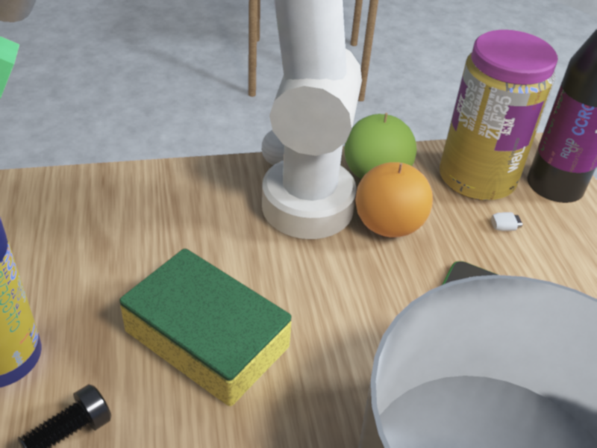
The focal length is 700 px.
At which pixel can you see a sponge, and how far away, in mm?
[207, 325], 526 mm

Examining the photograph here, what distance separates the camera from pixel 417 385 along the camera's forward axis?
54.0cm

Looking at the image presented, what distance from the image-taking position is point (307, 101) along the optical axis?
55.5 centimetres

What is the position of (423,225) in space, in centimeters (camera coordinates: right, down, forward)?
(12.1, 0.2, 67.7)

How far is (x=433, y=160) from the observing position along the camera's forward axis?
2.468ft

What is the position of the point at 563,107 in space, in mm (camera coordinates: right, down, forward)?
(248, -109, 656)

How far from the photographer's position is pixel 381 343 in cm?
43.0

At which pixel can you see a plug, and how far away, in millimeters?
[506,222], 671 millimeters

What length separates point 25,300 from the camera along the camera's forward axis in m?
0.509

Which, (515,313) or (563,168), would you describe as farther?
(563,168)

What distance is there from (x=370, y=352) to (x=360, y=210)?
139mm

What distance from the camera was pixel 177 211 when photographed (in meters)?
0.672

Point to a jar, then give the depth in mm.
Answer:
(497, 113), 632 mm

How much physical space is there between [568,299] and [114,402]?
33.3 cm

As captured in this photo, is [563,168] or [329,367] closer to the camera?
[329,367]

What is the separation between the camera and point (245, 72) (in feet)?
8.353

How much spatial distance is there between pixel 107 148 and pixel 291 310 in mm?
1726

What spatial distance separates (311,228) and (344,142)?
0.100 meters

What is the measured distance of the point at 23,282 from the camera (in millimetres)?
598

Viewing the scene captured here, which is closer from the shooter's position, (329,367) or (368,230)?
(329,367)

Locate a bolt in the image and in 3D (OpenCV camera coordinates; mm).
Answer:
(70, 420), at (-157, 135, 483)
